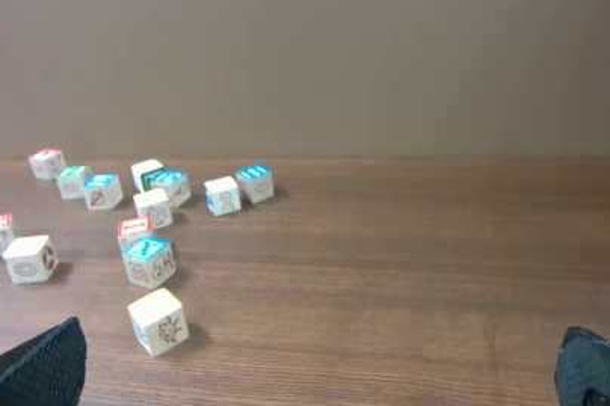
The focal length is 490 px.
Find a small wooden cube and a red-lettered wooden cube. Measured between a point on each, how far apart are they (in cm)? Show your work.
Small wooden cube: pixel (29, 254), depth ≈ 42.5 cm
Red-lettered wooden cube: pixel (46, 162), depth ≈ 62.5 cm
Gap in the image plane ≈ 12.9 cm
Depth gap = 62.5 − 42.5 = 20.0 cm
Distance = √(gap in the image plane² + depth gap²) = √(12.9² + 20.0²) = 23.8 cm
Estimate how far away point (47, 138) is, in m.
0.69
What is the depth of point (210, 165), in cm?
64.8
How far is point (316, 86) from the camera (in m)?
0.61
